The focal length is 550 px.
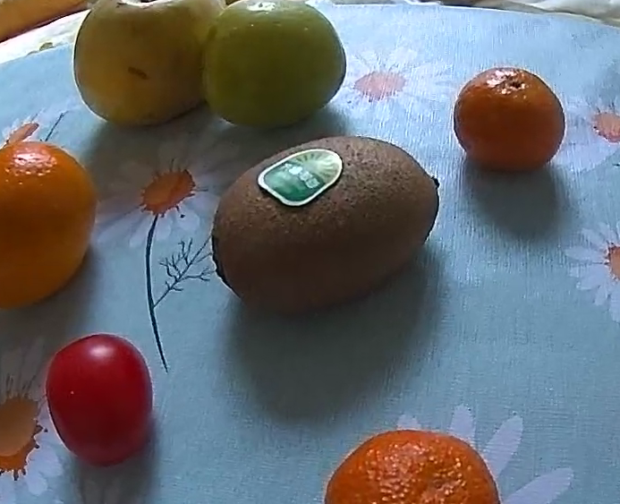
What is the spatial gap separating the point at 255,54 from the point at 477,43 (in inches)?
4.60

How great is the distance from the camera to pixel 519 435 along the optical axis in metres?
0.122

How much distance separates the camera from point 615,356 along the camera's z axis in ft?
0.427

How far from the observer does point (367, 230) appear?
0.448ft

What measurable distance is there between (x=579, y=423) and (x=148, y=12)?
0.209m

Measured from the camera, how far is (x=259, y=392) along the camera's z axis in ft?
0.470

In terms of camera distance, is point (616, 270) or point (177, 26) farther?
point (177, 26)

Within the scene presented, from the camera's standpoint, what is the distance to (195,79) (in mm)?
218

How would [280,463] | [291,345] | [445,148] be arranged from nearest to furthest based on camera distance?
[280,463] → [291,345] → [445,148]

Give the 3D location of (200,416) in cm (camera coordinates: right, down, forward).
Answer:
(-3.0, 4.3, 14.2)

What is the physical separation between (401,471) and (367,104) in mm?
161

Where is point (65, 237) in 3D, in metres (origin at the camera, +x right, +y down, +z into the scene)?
(-0.078, -0.008, 0.165)

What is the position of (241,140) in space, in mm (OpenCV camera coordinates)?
(-28, -45, 217)

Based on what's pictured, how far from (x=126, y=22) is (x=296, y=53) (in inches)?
2.91

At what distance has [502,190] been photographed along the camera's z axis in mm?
176

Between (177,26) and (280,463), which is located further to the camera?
(177,26)

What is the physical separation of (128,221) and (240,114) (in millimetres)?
56

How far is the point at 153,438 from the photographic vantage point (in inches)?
5.52

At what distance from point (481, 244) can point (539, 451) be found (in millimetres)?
67

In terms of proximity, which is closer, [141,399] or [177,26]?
[141,399]

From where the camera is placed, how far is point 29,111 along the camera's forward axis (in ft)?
0.946

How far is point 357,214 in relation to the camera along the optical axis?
13.6cm

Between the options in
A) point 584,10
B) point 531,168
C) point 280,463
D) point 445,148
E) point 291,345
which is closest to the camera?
point 280,463
